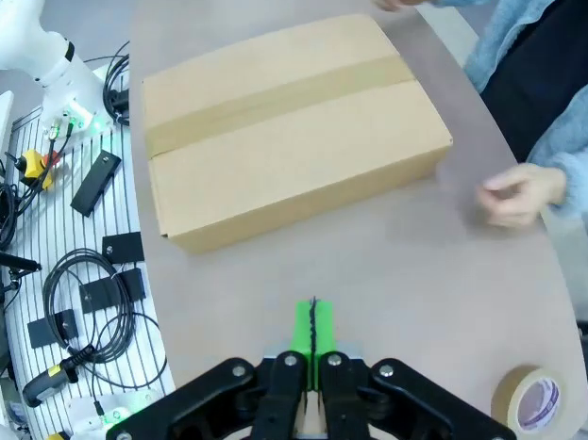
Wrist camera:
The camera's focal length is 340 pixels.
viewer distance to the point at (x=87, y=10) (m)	1.936
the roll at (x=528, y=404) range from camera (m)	0.335
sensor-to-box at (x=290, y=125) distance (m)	0.383
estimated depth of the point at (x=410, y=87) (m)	0.386
